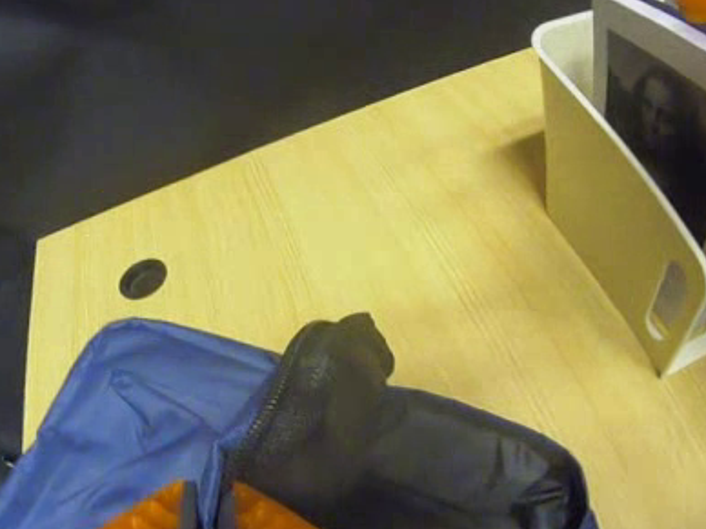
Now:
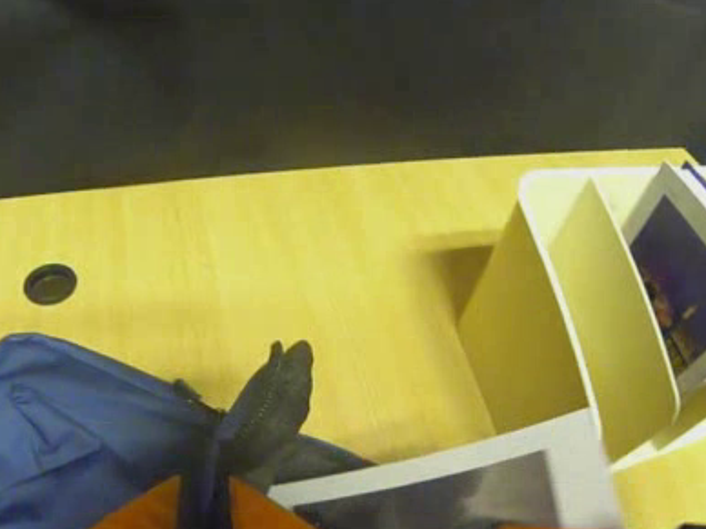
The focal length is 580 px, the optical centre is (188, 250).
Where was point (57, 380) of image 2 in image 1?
[155, 362]
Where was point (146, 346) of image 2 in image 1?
[240, 310]
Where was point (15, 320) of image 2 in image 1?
[115, 317]
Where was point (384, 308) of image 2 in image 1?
[470, 217]
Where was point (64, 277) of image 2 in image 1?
[155, 269]
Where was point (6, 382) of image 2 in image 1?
[108, 369]
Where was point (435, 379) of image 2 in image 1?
[540, 268]
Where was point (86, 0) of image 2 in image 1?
[77, 11]
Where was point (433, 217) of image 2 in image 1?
[495, 114]
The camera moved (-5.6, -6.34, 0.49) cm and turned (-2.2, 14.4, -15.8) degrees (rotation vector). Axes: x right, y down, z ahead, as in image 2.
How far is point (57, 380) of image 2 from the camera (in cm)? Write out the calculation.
Match in image 1: (155, 362)
Lens distortion: too large to triangulate
Depth by eye ≈ 38.3 cm
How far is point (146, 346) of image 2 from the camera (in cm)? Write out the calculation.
Match in image 1: (240, 310)
Lens distortion: too large to triangulate
Depth by eye ≈ 52.6 cm
